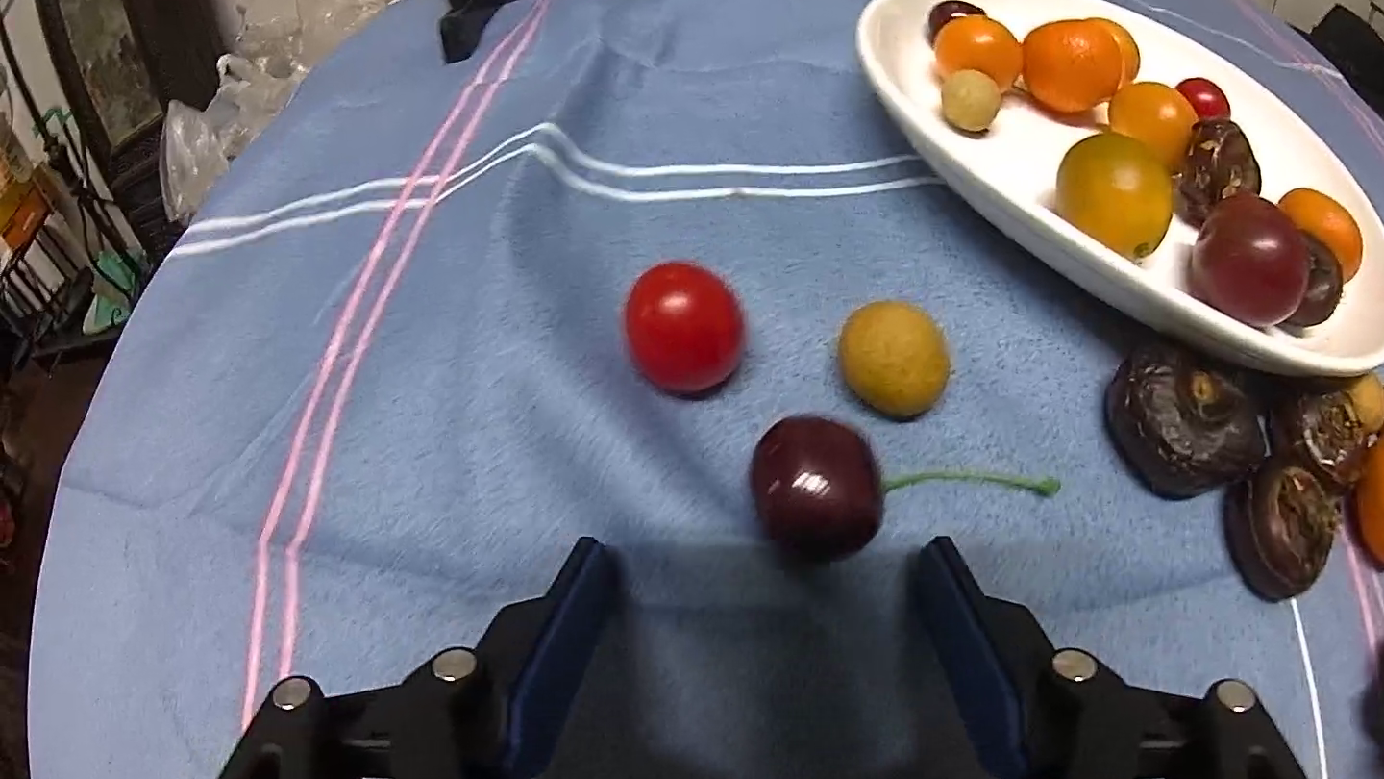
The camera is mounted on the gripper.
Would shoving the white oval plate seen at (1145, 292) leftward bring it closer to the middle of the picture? yes
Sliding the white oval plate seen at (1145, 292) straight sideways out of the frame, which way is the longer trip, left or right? left
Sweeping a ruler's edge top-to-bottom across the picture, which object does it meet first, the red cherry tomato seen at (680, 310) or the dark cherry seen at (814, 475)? the red cherry tomato
